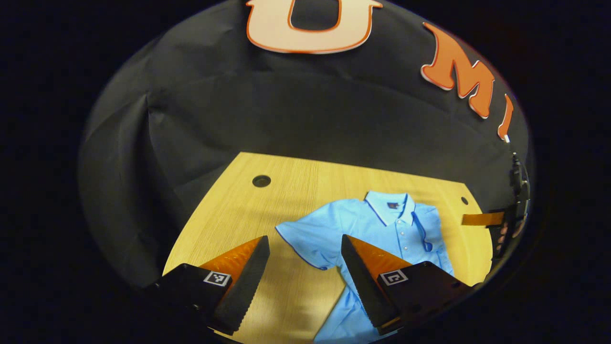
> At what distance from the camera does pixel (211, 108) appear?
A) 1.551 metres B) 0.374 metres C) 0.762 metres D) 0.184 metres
B
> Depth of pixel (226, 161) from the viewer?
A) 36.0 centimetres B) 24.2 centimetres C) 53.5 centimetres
C
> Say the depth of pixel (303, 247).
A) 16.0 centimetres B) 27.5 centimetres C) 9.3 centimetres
B
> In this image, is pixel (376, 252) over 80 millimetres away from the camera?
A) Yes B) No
A
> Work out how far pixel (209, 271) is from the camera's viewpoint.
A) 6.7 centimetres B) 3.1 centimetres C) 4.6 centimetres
A
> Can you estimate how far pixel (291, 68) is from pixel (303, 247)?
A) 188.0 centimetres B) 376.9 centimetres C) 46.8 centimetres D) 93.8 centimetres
C
